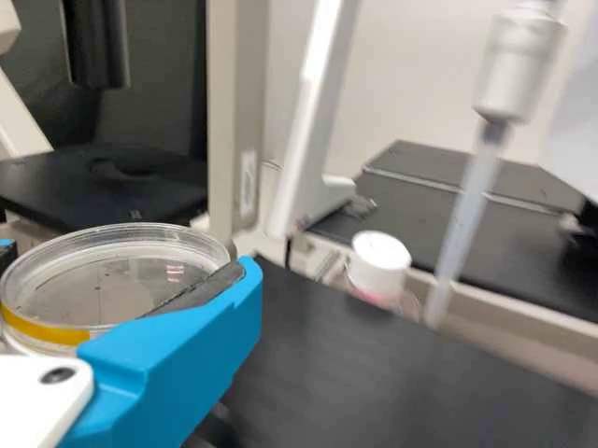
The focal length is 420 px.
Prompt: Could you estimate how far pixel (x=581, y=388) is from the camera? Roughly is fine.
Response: It's 23 cm away.

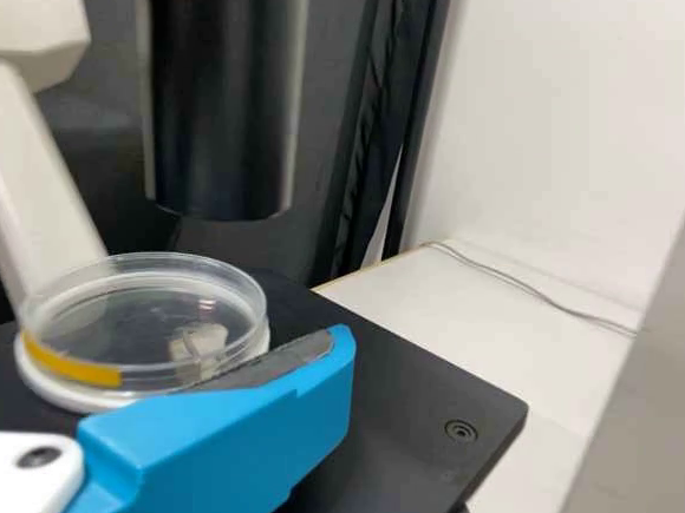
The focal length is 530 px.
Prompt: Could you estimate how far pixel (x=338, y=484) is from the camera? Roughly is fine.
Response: It's 17 cm away.

